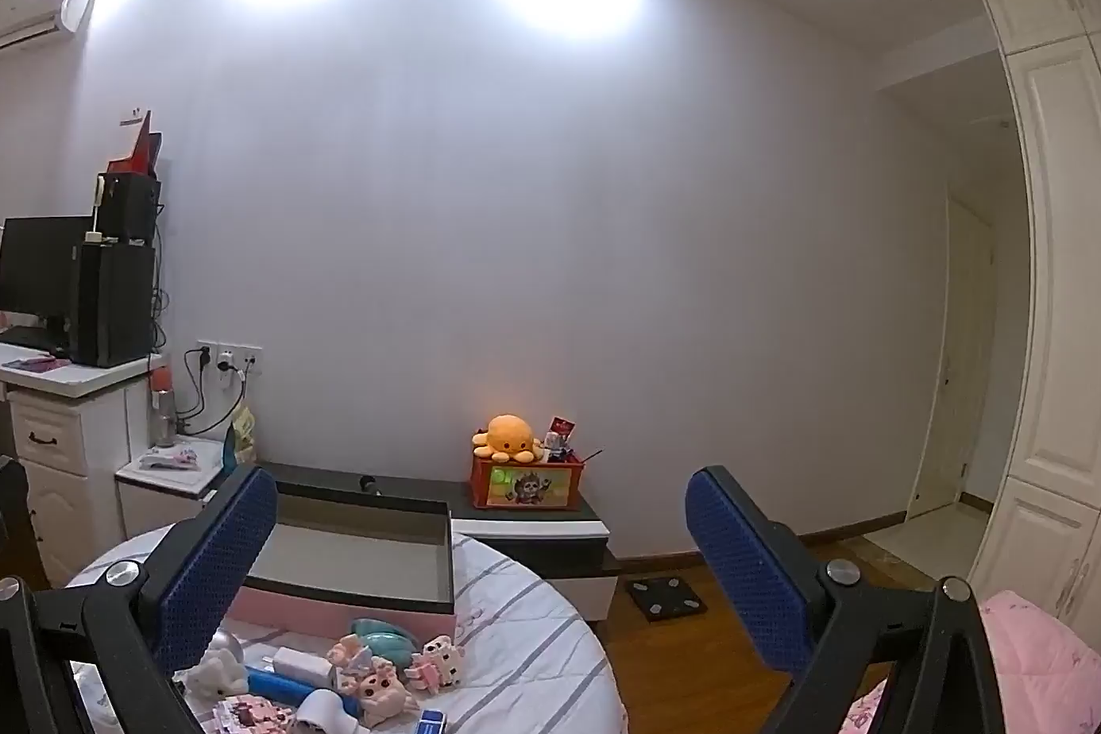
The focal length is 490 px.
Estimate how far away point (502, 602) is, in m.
0.485
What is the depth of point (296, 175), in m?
1.475
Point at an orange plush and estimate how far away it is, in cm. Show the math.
Position in the image: (508, 440)
Endpoints: (473, 437), (535, 439)
Span in pixels = sqrt((535 - 473)**2 + (439 - 437)**2) = 62 px
Physical span ~ 19.1 cm
Depth = focal length * physical span / span in pixels = 490 * 19.1 / 62 = 151.0 cm
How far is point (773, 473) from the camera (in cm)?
180.6
